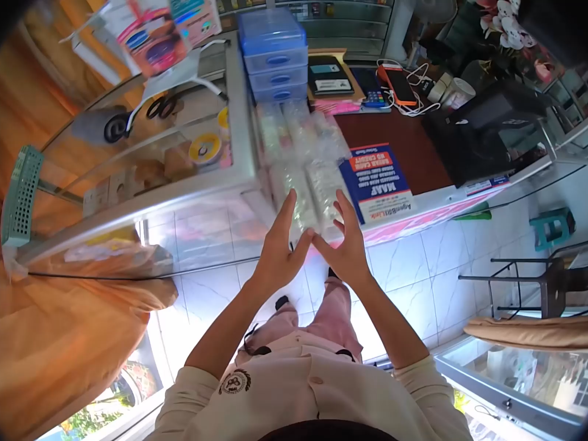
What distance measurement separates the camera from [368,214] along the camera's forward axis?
1.647 feet

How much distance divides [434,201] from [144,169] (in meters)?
0.729

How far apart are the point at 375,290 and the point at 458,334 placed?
4.335 feet

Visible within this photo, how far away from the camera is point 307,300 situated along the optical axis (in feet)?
3.940

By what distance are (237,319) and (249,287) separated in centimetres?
5.9

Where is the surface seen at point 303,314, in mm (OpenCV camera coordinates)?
(56, 513, 1167)

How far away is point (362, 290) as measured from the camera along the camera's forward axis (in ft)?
1.055

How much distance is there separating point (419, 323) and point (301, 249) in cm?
125.2

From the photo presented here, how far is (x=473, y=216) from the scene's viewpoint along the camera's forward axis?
1.200 metres

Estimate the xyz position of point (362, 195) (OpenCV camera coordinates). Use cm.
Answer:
(16.3, -6.0, 51.7)

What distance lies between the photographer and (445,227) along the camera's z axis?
1.242 metres

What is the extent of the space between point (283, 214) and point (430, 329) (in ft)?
4.418

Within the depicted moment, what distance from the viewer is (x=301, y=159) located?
19.37 inches

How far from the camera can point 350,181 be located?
526 mm

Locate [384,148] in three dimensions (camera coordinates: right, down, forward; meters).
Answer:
(0.243, -0.195, 0.550)

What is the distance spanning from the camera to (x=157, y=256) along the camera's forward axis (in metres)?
1.160

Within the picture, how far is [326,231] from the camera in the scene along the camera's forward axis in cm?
48.0

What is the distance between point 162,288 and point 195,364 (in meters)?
1.122
